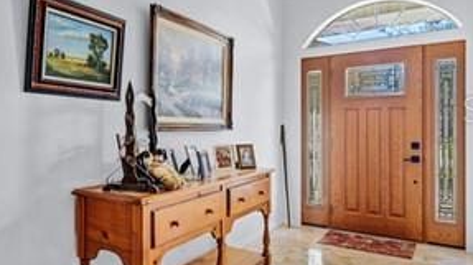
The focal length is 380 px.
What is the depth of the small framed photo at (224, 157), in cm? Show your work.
Endpoints: (223, 144), (223, 169)
Physical span ≈ 19.9 cm
Span in pixels = 169 − 144 = 25 px
Depth = focal length × physical span ÷ span in pixels = 380 × 19.9 ÷ 25 = 302.5 cm
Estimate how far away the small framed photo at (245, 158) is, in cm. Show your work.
Endpoints: (245, 143), (245, 169)
Physical span ≈ 22.3 cm
Span in pixels = 169 − 143 = 26 px
Depth = focal length × physical span ÷ span in pixels = 380 × 22.3 ÷ 26 = 325.9 cm
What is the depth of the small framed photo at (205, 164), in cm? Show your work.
Endpoints: (202, 149), (207, 178)
Physical span ≈ 19.9 cm
Span in pixels = √((207 − 202)² + (178 − 149)²) = 29 px
Depth = focal length × physical span ÷ span in pixels = 380 × 19.9 ÷ 29 = 260.8 cm
